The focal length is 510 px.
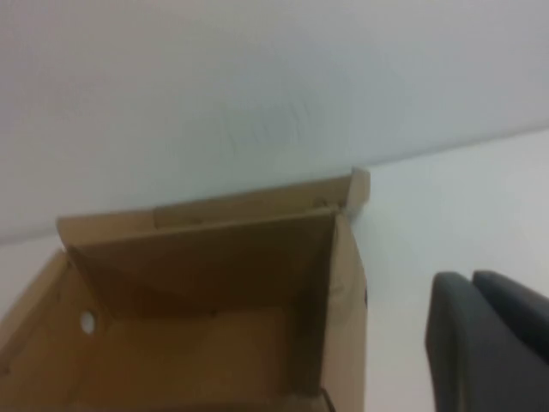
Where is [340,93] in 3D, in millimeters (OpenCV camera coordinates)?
(99, -158, 692)

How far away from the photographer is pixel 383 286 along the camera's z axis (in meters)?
0.569

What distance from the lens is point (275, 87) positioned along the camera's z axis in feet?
2.271

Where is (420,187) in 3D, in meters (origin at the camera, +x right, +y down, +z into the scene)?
(0.209, -0.033, 0.705)

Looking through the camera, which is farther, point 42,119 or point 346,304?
point 42,119

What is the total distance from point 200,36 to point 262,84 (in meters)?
0.101

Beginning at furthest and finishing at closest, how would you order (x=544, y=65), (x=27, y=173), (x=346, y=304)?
(x=27, y=173), (x=544, y=65), (x=346, y=304)

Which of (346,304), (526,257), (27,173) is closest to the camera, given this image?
(346,304)

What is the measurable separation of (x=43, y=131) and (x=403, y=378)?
0.606 meters

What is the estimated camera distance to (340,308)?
38.7 centimetres

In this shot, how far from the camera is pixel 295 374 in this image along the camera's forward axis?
1.615 feet

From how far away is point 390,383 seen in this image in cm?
46.2

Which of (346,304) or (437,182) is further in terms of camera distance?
(437,182)

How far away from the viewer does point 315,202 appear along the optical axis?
2.268 ft

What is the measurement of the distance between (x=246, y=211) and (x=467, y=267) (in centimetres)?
30.2

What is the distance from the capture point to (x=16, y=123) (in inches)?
29.88

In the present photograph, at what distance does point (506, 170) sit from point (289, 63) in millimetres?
316

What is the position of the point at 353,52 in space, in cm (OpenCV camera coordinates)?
(10.9, -20.1, 65.5)

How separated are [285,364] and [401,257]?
193 millimetres

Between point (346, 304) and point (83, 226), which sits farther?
point (83, 226)

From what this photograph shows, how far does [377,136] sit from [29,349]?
507mm

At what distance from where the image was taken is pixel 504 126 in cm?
71.3

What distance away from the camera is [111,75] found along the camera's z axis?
697mm
